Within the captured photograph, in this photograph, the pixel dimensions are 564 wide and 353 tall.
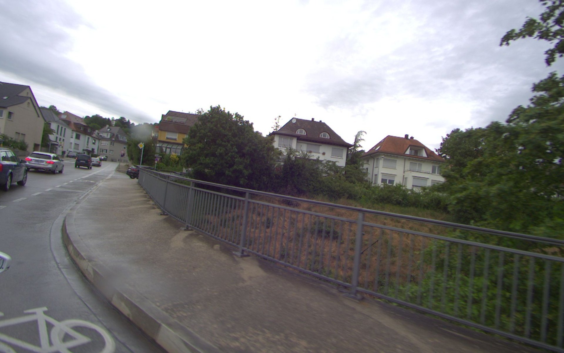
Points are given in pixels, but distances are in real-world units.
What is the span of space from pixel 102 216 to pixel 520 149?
9.39 metres

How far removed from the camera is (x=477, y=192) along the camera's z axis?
203 inches

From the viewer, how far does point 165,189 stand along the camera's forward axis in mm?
9193

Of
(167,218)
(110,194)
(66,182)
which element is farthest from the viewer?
(66,182)

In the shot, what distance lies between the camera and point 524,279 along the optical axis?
4.30 meters

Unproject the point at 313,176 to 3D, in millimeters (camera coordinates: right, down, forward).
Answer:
(3663, -889, 35521)

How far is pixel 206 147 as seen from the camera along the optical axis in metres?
28.5

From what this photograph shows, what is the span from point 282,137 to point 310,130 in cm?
795

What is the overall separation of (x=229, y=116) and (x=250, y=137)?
14.8 ft

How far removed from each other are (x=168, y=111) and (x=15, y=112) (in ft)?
78.0

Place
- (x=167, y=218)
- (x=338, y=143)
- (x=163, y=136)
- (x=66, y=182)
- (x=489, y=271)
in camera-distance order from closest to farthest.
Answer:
(x=489, y=271) < (x=167, y=218) < (x=66, y=182) < (x=163, y=136) < (x=338, y=143)

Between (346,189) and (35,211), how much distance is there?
3125 centimetres

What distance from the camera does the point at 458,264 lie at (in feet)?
16.0

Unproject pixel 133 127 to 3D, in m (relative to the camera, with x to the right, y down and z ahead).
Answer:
(-30.55, -11.16, 59.26)

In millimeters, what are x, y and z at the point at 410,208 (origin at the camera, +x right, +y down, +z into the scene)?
(15820, 2826, 35961)

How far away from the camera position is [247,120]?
32.9 meters

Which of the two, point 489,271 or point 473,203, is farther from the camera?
point 473,203

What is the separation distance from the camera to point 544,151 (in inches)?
179

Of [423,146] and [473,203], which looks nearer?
[473,203]

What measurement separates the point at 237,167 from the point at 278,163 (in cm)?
562

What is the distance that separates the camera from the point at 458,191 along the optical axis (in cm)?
561

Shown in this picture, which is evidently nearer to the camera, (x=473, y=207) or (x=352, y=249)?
(x=473, y=207)

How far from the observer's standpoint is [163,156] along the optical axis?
1918 inches
